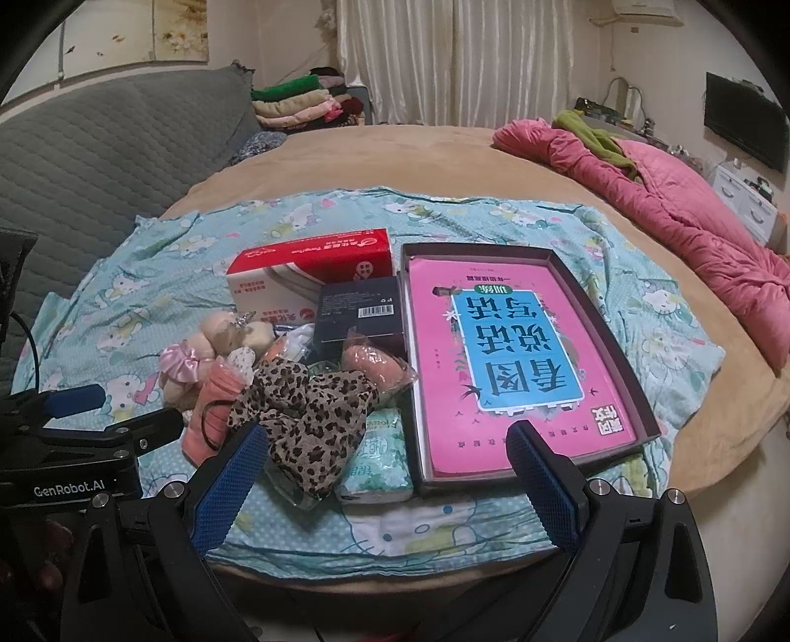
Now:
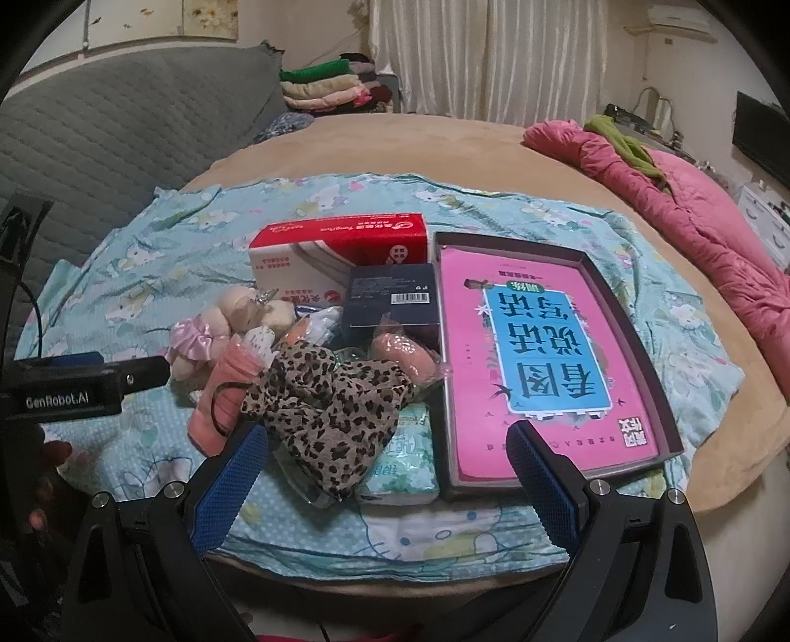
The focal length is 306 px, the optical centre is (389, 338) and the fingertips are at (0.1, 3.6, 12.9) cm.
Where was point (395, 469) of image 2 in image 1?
[370, 469]
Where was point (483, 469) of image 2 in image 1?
[455, 466]
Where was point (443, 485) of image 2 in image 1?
[416, 481]
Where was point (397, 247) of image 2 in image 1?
[363, 263]
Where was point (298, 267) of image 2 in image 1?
[273, 289]
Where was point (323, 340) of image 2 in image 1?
[300, 355]
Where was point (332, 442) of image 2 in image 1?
[308, 447]
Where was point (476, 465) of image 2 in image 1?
[448, 462]
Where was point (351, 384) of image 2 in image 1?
[322, 394]
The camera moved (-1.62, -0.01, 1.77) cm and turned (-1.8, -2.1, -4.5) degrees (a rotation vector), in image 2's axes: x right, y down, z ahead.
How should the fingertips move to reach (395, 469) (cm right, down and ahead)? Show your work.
Same point in image 1: (370, 469)
Lens distortion: too large to triangulate
Depth by eye: about 17.6 cm
Right of the camera: about 0.4 cm
Down from the camera: about 8.1 cm
Offset = (right, down, depth) - fingertips = (0.4, 8.1, 17.6) - (0.1, 3.6, 12.9) = (0.3, 4.5, 4.7) cm
If I closed now, would that point be between the fingertips? no
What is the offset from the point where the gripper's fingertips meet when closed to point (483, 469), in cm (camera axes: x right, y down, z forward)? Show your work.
Same point in image 1: (455, 466)
Lens distortion: too large to triangulate
Depth by eye: about 19.4 cm
Right of the camera: about 6.6 cm
Down from the camera: about 9.3 cm
Offset = (right, down, depth) - fingertips = (6.6, 9.3, 19.4) - (0.1, 3.6, 12.9) = (6.5, 5.7, 6.5) cm
If I closed now, would that point be between the fingertips? no
